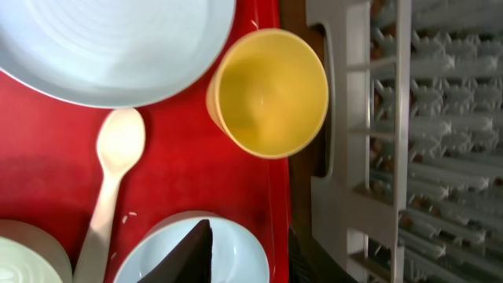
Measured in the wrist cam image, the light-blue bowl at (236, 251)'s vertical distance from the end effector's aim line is 127 millimetres down.
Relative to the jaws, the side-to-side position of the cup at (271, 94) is 17 millimetres to the right.
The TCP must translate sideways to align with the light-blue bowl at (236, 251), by 13 millimetres to the left.
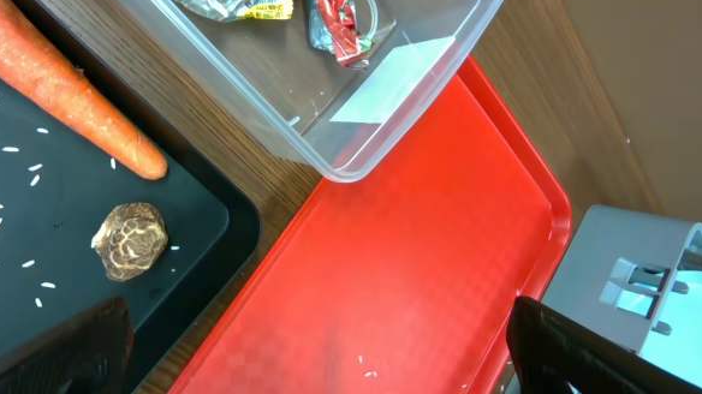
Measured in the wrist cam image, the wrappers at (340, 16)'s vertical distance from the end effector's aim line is 54 millimetres up.
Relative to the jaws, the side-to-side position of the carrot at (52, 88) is 137 millimetres to the left.
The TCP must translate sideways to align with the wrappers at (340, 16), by 13 millimetres to the right.
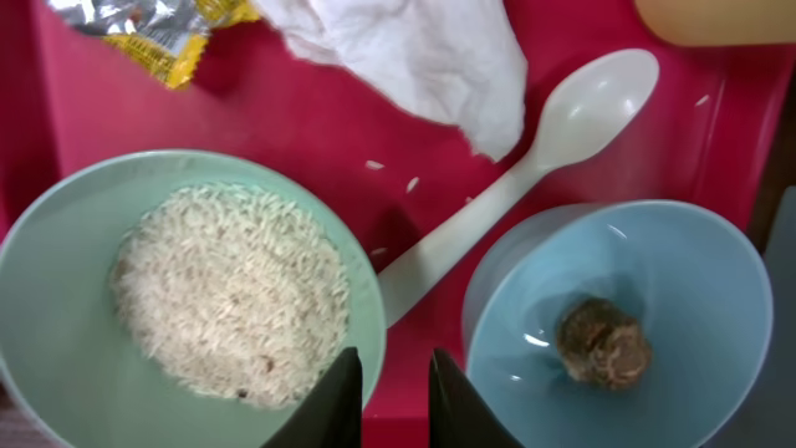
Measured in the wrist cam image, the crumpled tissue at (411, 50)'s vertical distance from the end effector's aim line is 66 millimetres up.
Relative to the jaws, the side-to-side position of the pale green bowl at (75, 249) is 108 millimetres to the left.
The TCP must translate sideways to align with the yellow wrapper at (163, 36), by 76 millimetres to the left.
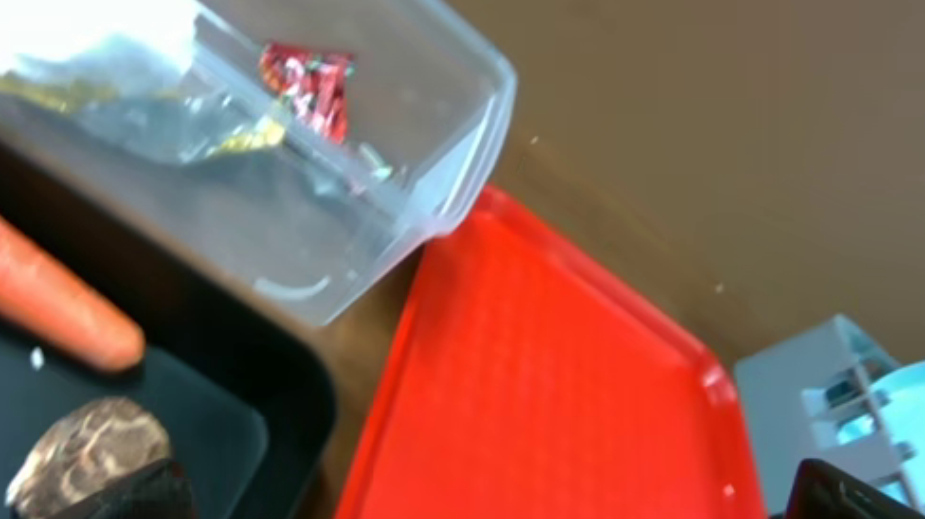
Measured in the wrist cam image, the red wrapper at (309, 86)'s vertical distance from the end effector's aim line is 13 millimetres up.
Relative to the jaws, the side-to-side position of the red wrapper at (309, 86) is 111 millimetres to the left.
